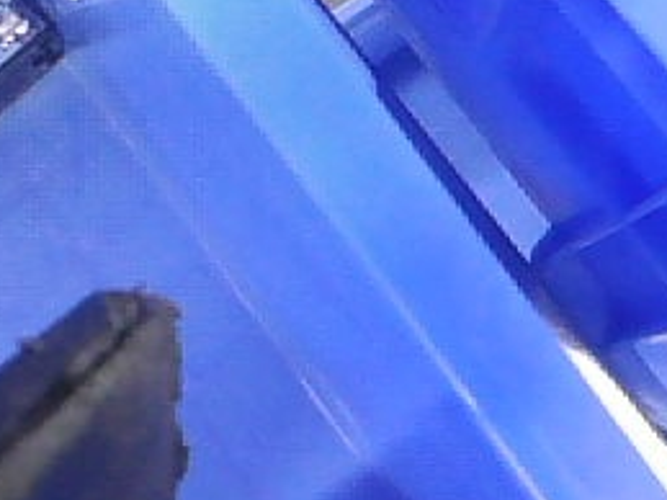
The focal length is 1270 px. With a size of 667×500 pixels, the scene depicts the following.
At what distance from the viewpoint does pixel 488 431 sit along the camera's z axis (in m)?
0.187

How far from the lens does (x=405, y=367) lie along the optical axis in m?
0.210

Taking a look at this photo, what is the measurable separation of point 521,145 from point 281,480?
0.106m

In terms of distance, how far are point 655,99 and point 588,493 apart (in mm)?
70

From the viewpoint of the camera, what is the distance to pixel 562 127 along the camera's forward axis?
0.873ft

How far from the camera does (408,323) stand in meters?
0.189

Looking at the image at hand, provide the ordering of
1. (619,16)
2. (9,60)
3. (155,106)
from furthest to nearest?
(9,60) → (155,106) → (619,16)

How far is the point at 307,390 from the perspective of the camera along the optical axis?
0.338 metres

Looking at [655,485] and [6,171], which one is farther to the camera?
[6,171]

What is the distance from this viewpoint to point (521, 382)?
186 millimetres

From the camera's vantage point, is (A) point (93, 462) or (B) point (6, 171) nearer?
(A) point (93, 462)

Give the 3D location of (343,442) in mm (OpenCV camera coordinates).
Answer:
(3, 48, 334)

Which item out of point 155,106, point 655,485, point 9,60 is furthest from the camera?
point 9,60

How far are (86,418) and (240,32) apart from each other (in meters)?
0.106

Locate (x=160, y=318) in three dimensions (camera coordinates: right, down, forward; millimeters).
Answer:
(-15, 6, 114)

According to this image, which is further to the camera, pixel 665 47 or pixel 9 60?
pixel 9 60

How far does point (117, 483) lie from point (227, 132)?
0.122 metres

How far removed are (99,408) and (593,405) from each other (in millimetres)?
102

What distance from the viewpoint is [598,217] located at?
28.4cm

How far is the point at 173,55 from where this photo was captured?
0.220m

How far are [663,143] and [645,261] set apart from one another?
0.186 feet

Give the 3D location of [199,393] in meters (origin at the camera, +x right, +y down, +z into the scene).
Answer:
(-0.034, 0.036, 0.340)

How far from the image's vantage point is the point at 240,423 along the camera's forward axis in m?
0.338
